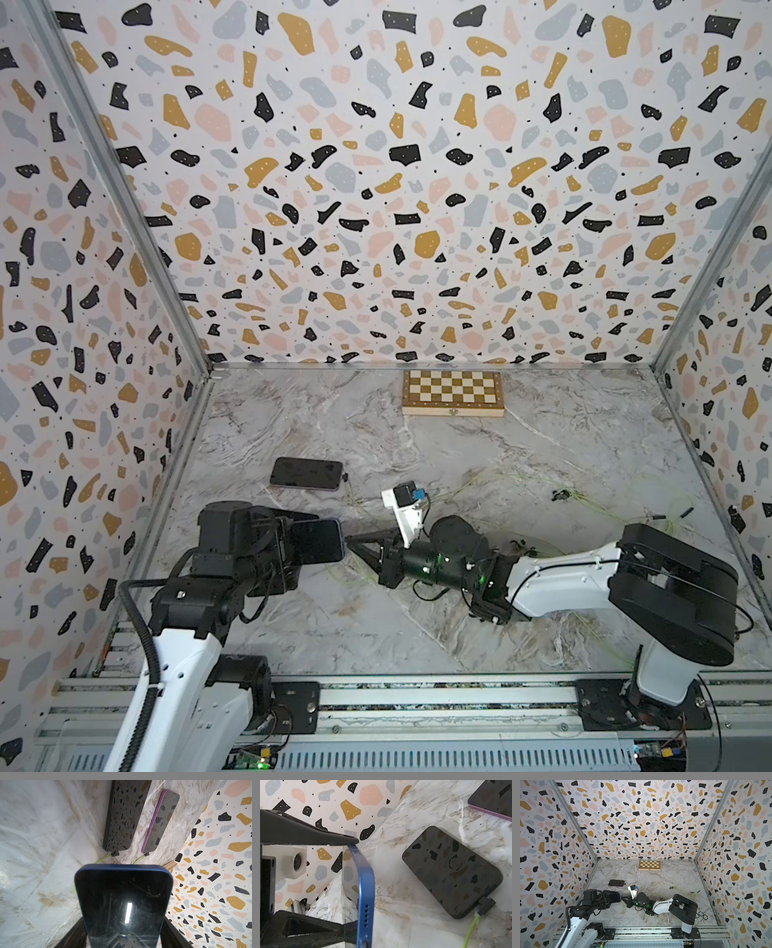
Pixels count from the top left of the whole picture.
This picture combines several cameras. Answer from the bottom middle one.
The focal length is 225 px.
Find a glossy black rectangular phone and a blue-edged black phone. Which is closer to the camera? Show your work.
Glossy black rectangular phone: pixel (452, 871), depth ≈ 28.6 cm
Blue-edged black phone: pixel (365, 894), depth ≈ 10.3 cm
Depths: 10.3 < 28.6
Answer: blue-edged black phone
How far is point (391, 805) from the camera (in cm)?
59.1
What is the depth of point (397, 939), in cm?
29.1
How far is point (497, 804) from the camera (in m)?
0.30
